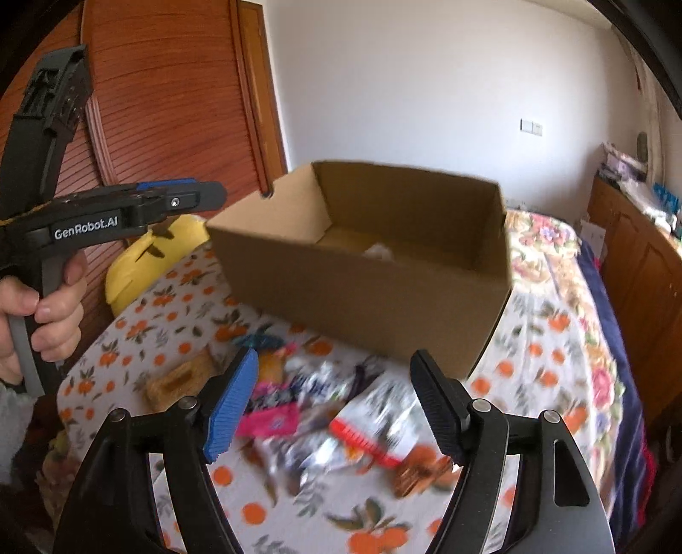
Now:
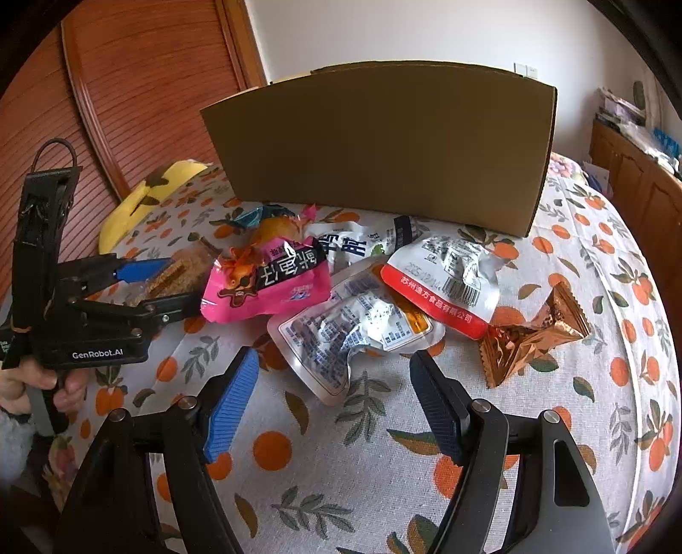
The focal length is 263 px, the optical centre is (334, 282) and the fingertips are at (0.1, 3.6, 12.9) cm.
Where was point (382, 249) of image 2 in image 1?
[339, 395]
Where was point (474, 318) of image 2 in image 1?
[392, 456]
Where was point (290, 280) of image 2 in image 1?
[271, 410]
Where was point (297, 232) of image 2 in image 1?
[279, 372]
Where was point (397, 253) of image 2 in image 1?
[346, 407]
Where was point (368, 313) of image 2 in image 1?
[320, 445]
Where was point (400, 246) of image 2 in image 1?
[353, 396]
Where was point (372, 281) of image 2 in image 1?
[326, 422]
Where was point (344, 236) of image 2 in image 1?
[314, 378]
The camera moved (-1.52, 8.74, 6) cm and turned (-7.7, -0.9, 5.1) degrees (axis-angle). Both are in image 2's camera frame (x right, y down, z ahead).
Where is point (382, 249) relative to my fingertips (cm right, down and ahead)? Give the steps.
In image 1: (339, 395)
Lens distortion: too large to triangulate
Estimated depth: about 16.4 cm
Right of the camera = (x - centre x) * depth / focal length = (382 - 334) * 16.4 / 263 = 3.0 cm
Down from the camera = (y - centre y) * depth / focal length = (249 - 282) * 16.4 / 263 = -2.1 cm
From the fingertips = (right, down, depth) - fingertips = (3.0, -2.1, 16.4) - (0.1, 3.6, 12.9) = (2.9, -5.7, 3.5) cm
If I closed now, would that point be between the fingertips? no
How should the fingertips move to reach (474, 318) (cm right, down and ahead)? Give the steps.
In image 1: (392, 456)
Lens distortion: too large to triangulate
Estimated depth: about 12.3 cm
Right of the camera: about 7.3 cm
Down from the camera: about 1.9 cm
From the fingertips = (right, down, depth) - fingertips = (7.3, 1.9, 12.3) - (0.1, 3.6, 12.9) = (7.2, -1.7, -0.6) cm
If I closed now, would that point be between the fingertips? no
